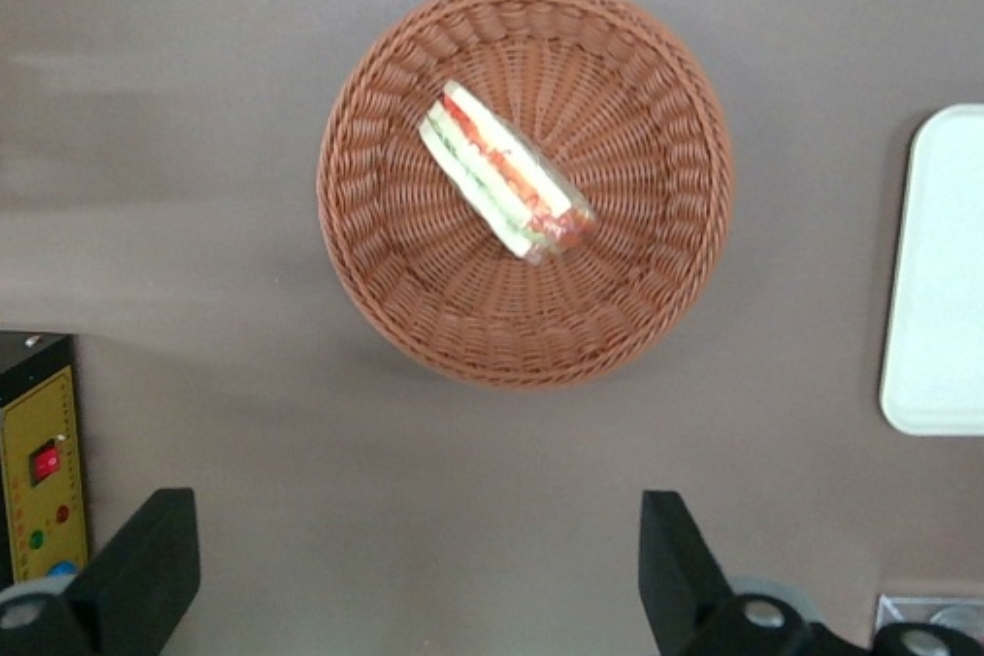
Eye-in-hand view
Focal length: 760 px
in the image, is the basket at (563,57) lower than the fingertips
no
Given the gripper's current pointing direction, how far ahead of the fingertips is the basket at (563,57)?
around 41.6 cm
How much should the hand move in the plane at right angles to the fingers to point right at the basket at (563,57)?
right: 7.5 cm, up: 13.4 cm
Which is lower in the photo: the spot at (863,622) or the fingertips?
the spot at (863,622)
